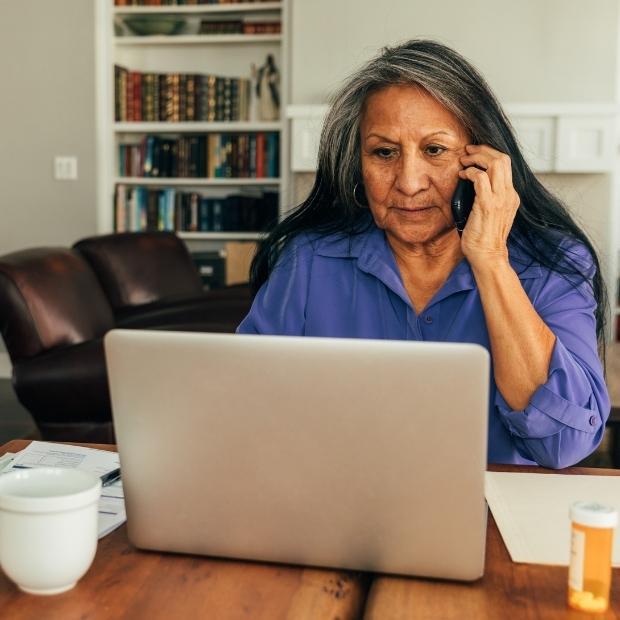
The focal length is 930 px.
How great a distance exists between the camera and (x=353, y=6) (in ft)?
17.0

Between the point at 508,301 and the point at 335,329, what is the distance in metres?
0.35

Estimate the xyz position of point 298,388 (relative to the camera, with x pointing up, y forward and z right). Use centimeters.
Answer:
(-7, 86, -1)

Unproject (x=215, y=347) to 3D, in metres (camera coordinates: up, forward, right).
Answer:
(-0.04, 0.88, -0.09)

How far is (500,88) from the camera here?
5012 mm

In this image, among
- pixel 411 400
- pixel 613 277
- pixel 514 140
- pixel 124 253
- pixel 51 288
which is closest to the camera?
pixel 411 400

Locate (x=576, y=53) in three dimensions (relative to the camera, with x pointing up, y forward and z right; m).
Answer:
(1.36, 4.96, 1.42)

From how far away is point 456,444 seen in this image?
2.79ft

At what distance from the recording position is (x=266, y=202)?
216 inches

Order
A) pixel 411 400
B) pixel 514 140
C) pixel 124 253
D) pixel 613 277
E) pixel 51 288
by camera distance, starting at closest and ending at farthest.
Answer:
pixel 411 400, pixel 514 140, pixel 51 288, pixel 124 253, pixel 613 277

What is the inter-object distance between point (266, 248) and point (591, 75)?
3.80m

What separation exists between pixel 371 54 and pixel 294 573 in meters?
4.66

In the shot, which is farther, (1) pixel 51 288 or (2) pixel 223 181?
(2) pixel 223 181

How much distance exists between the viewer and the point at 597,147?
4.96m

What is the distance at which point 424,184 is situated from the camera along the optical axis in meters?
1.55

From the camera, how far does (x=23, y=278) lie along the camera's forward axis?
310cm

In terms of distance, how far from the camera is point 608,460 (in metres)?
3.57

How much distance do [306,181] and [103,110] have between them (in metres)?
1.27

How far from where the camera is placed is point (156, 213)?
559 centimetres

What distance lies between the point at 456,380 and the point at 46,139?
5.12 meters

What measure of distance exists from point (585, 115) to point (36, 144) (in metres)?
3.14

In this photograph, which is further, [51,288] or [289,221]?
[51,288]

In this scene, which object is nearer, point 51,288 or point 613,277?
point 51,288
